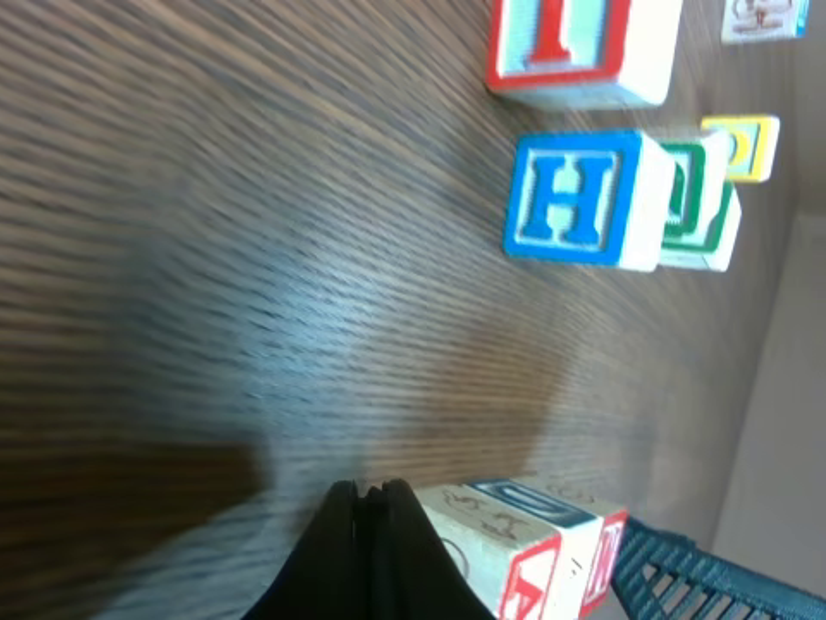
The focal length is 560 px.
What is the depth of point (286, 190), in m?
0.09
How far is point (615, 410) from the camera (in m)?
0.25
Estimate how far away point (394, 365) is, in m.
0.12
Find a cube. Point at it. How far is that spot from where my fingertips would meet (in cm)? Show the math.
Where the fingertips would meet: pixel (366, 509), depth: about 9.5 cm
Cube: pixel (580, 50), depth: about 10.8 cm
Ahead = object depth - fingertip depth = 10.8 - 9.5 = 1.3 cm
Right of the fingertips: about 4.2 cm
Down from the fingertips: about -8.5 cm
Total distance = sqrt(ahead^2 + right^2 + down^2) = sqrt(1.3^2 + 4.2^2 + (-8.5)^2) = 9.6 cm
